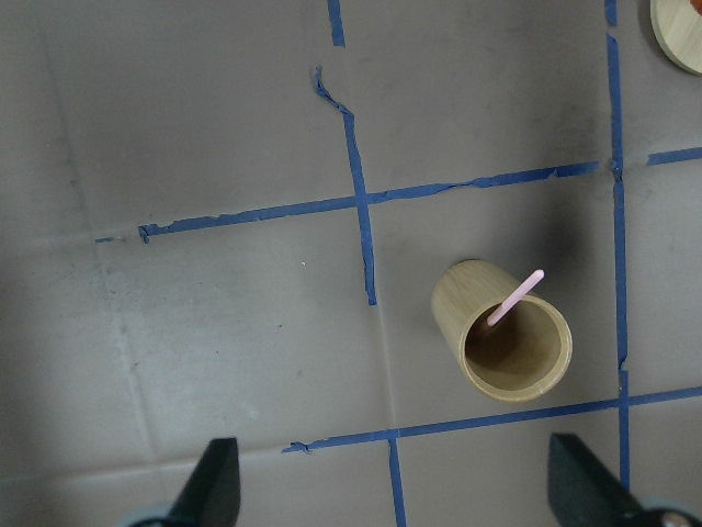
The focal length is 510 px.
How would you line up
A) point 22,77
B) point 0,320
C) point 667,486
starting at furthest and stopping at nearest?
point 667,486
point 0,320
point 22,77

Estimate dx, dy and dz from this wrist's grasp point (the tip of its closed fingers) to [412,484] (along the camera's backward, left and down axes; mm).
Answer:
(-367, -47, 173)

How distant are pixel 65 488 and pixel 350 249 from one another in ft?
1.27

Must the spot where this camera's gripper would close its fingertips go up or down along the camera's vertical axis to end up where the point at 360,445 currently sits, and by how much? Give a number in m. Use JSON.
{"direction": "down", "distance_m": 0.128}

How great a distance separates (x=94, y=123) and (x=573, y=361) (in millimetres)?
500

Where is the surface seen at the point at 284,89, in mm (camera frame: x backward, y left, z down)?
(-444, 64, -149)

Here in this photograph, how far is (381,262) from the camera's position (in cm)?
47.7

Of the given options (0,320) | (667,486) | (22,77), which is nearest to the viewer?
(22,77)

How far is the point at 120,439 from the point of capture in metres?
0.51

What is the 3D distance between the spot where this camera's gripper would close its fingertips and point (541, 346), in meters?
0.27

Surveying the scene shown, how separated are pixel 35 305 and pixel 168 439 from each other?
0.18m

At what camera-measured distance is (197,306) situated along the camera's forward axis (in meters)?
0.48

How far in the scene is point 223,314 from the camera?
48.5cm

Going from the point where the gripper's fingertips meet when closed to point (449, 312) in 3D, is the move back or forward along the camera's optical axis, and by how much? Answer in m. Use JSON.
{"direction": "forward", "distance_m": 0.250}

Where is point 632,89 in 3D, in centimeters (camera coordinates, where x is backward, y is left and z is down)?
(-44.8, -24.3, -15.1)

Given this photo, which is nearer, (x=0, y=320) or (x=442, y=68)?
(x=442, y=68)

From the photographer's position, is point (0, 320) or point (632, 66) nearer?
point (632, 66)

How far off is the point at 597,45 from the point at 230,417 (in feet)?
1.59

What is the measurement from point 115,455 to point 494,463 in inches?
15.24

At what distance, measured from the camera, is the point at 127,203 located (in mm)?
462

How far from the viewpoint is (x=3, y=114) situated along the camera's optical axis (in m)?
0.45

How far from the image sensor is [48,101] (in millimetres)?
443

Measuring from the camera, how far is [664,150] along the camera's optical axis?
1.506 feet

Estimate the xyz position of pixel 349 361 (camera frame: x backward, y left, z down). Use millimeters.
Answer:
(-497, 8, 100)

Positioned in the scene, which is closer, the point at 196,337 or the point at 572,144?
the point at 572,144

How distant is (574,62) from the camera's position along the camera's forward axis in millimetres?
442

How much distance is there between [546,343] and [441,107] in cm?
22.0
